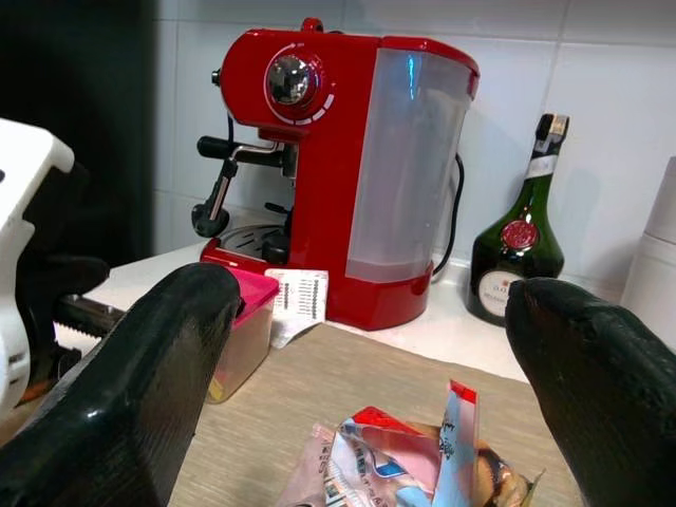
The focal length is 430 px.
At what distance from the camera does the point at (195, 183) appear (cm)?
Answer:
Roughly 73.5 centimeters.
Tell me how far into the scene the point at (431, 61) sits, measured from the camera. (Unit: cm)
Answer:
37.6 centimeters or so.
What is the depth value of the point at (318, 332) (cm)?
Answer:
It's about 40.8 centimeters away.
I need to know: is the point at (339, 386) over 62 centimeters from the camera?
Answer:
nope
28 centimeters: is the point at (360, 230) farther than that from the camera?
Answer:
yep
